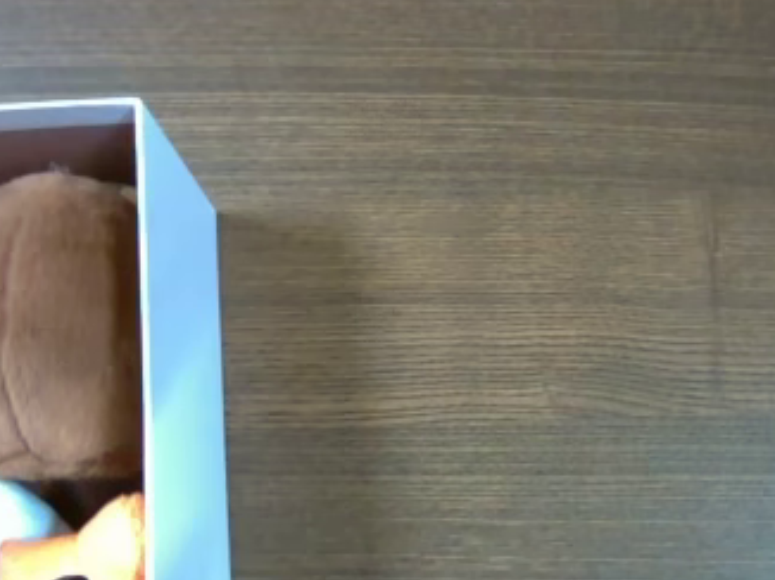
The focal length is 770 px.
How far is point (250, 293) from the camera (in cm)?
32.3
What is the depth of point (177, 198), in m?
0.27
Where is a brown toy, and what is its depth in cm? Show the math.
Position in the image: (39, 338)
Endpoints: (41, 174), (41, 478)
Size in pixels = 478 − 174 = 304 px
Real size ≈ 9.7 cm
Distance from the camera = focal length × real size / size in pixels = 770 × 9.7 / 304 = 24.6 cm
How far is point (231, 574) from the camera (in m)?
0.30
